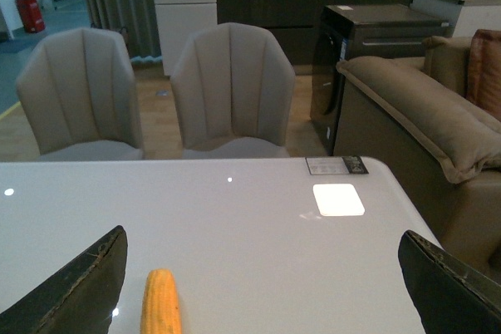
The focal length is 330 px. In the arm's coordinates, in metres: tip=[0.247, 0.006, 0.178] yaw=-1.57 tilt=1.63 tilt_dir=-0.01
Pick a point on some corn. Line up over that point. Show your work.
Corn: at (161, 321)
Where the gripper would land: below the picture
Gap right in the picture ≈ -0.101 m
Gap up in the picture ≈ 0.187 m
Picture right, in the arm's axes = (cos(yaw), sin(yaw)) = (cos(-1.57), sin(-1.57)) = (0.001, -1.000)
Picture up, in the arm's axes = (-sin(yaw), cos(yaw)) = (1.000, 0.001)
Move = gap right · picture right + gap up · picture up = -0.101 · (0.001, -1.000) + 0.187 · (1.000, 0.001) = (0.187, 0.101) m
Target = tip + move = (0.247, 0.006) + (0.187, 0.101) = (0.434, 0.107) m
Length of the move = √(0.187² + 0.101²) = 0.213 m
Lined up before the move (within 0.02 m)? 0.213 ≥ 0.02, so no
